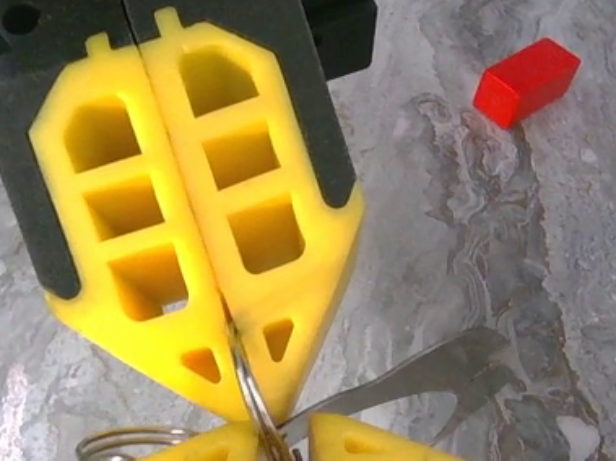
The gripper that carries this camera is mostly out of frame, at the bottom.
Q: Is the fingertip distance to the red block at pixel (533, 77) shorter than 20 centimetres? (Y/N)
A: N.
